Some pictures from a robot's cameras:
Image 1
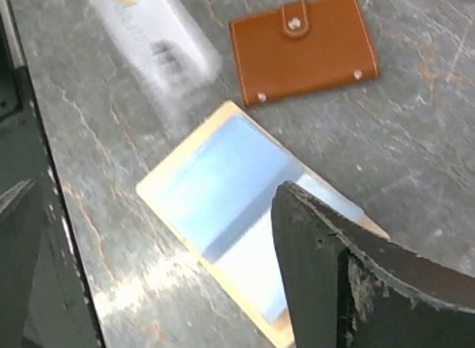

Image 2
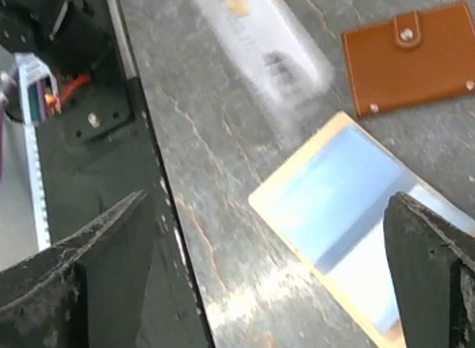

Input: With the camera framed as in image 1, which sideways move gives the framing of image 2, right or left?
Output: left
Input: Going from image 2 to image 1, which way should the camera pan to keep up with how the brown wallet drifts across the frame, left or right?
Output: left
